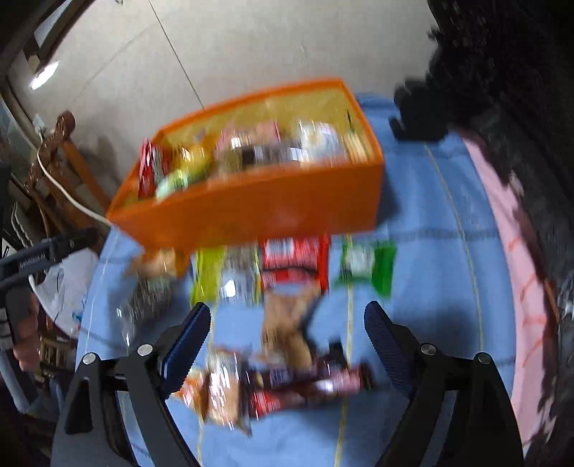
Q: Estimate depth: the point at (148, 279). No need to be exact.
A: About 27 centimetres
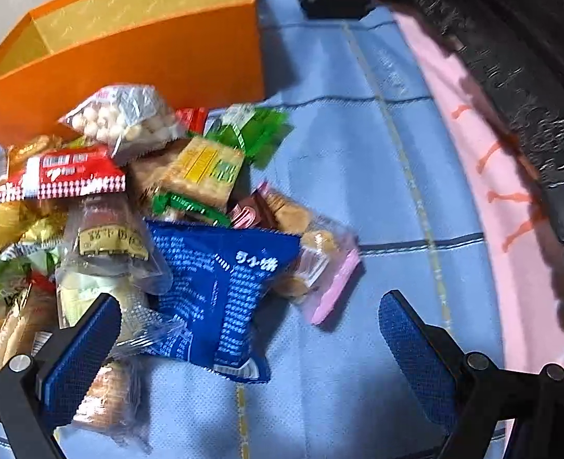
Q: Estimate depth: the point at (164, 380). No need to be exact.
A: About 20 centimetres
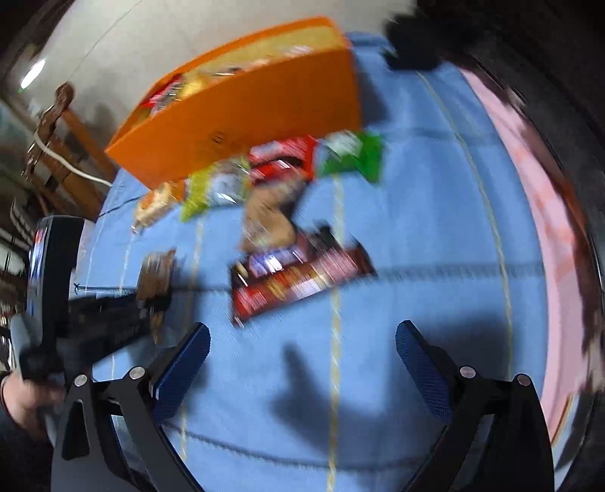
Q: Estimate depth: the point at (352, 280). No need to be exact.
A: About 16 centimetres
